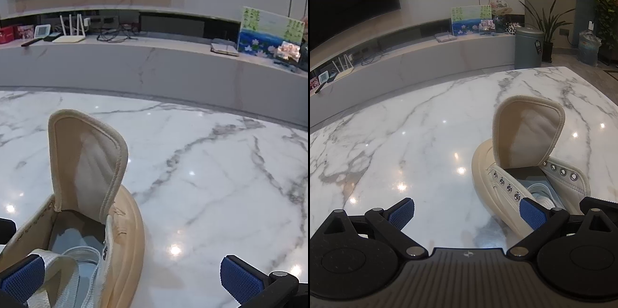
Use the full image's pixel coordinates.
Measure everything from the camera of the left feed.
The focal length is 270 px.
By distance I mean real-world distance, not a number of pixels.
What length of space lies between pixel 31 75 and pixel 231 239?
174.7 centimetres

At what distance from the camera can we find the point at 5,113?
0.54 meters

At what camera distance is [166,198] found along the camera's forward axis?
0.35 metres

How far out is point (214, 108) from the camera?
61.16 inches

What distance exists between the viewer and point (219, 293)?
0.24 meters

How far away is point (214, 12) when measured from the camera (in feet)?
4.80

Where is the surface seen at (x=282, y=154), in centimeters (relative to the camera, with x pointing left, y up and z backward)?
(-23.3, 0.5, -45.9)

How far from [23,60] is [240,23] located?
139.3 cm

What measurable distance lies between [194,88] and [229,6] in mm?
563

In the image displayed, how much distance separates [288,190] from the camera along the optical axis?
380 millimetres

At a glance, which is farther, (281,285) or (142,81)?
(142,81)

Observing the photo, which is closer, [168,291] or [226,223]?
[168,291]

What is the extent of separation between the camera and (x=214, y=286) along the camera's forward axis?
0.818ft

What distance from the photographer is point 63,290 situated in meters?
0.19

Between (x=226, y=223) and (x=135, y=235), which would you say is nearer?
(x=135, y=235)

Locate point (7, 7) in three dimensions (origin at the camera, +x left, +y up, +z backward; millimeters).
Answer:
(1052, 1148, -1639)

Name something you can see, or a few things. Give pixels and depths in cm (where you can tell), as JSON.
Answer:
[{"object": "lace", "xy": [62, 281]}, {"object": "low marble TV bench", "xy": [98, 62], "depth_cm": 153.9}]

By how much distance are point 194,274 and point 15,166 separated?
1.003 ft
